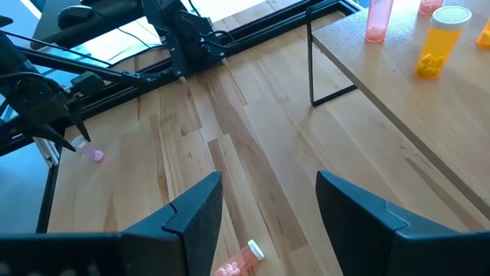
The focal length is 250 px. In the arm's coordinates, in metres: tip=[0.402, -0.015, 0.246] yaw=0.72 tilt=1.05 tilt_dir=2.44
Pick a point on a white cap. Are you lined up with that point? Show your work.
White cap: pixel (452, 16)
Going straight down, the gripper lands: below the image
Offset right in the image ≈ 0.151 m
Offset up in the image ≈ 0.152 m
Image right, in the arm's axes = (cos(yaw), sin(yaw)) = (cos(0.72), sin(0.72)) = (0.752, 0.659)
Image up, in the arm's axes = (-sin(yaw), cos(yaw)) = (-0.659, 0.752)
Move = offset right * image right + offset up * image up = 0.151 * (0.752, 0.659) + 0.152 * (-0.659, 0.752) = (0.013, 0.214) m
Goal = tip + move = (0.402, -0.015) + (0.013, 0.214) = (0.415, 0.199) m
Length of the move = sqrt(0.013^2 + 0.214^2) = 0.214 m
Lined up (within 0.02 m)? 0.214 >= 0.02, so no
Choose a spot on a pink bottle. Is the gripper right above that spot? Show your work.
Pink bottle: pixel (378, 16)
Going straight down, the gripper lands: below the image
Offset right in the image ≈ 0.119 m
Offset up in the image ≈ 0.223 m
Image right, in the arm's axes = (cos(yaw), sin(yaw)) = (cos(0.72), sin(0.72)) = (0.752, 0.659)
Image up, in the arm's axes = (-sin(yaw), cos(yaw)) = (-0.659, 0.752)
Move = offset right * image right + offset up * image up = 0.119 * (0.752, 0.659) + 0.223 * (-0.659, 0.752) = (-0.057, 0.246) m
Goal = tip + move = (0.402, -0.015) + (-0.057, 0.246) = (0.345, 0.231) m
Length of the move = sqrt((-0.057)^2 + 0.246^2) = 0.253 m
Lined up (within 0.02 m)? 0.253 >= 0.02, so no
